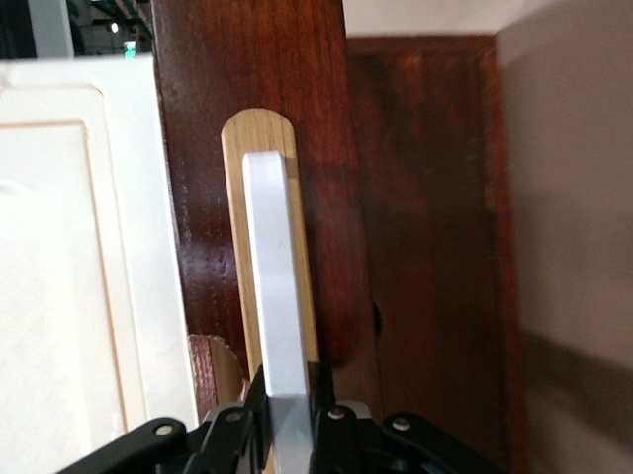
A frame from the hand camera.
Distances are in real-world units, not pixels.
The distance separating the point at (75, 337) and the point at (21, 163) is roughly 10.0 cm.
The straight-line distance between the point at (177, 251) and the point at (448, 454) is 12.4 cm.
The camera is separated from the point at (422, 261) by 23.7 cm.
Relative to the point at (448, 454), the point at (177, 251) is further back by 6.8 cm.
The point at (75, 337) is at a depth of 21.6 cm.
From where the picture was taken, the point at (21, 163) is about 20.7 cm away.
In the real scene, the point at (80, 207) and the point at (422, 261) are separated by 20.1 cm, point to point.
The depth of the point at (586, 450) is 20.5 cm.
